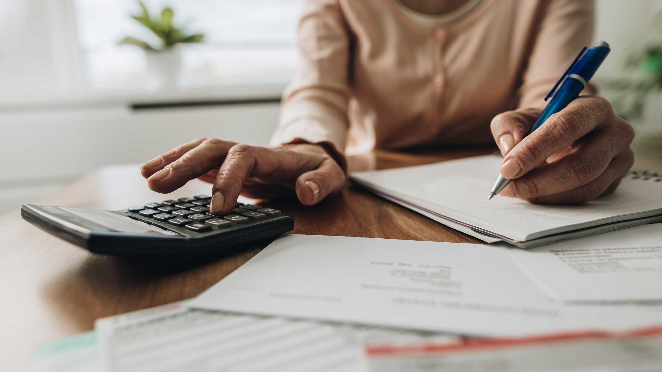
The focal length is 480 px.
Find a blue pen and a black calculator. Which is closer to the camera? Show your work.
Blue pen: at (566, 91), depth ~ 33.5 cm
Black calculator: at (159, 227), depth ~ 26.9 cm
Comparison: 26.9 < 33.5
Closer: black calculator
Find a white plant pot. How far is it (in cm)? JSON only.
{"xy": [164, 66], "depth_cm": 102.2}
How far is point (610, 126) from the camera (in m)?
0.325
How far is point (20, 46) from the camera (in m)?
1.049
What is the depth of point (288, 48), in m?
1.271
